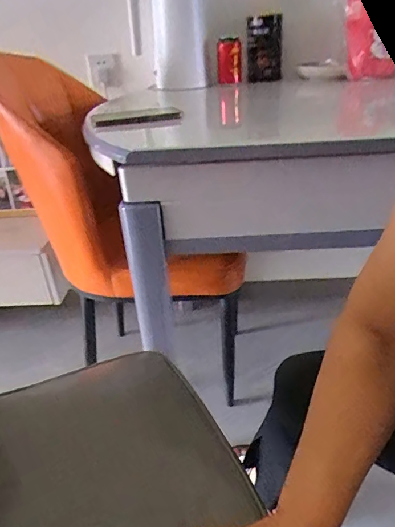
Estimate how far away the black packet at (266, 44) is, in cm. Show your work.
Endpoints: (264, 14), (264, 82)
Physical size ≈ 18.9 cm
Apparent size = 82 - 14 = 68 px
Focal length ≈ 430 px
Depth = focal length * physical size / apparent size = 430 * 18.9 / 68 = 119.5 cm
